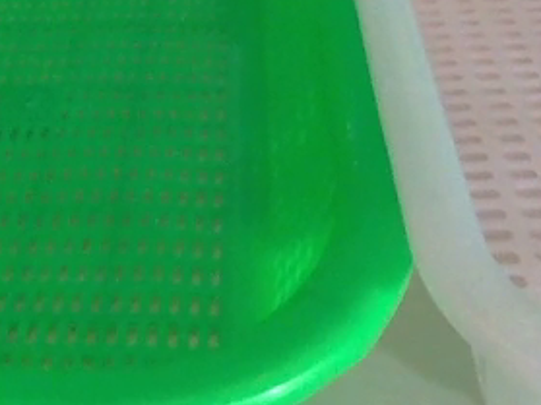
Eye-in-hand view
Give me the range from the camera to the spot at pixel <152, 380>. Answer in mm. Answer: About 134 millimeters.
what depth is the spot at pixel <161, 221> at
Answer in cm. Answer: About 27.9 centimeters.
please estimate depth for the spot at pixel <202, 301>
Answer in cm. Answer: About 25.6 centimeters.
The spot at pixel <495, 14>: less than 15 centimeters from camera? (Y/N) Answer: N.
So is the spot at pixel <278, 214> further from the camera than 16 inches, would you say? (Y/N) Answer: N.
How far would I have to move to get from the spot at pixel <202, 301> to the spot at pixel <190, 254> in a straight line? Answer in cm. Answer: About 2.0 centimeters.
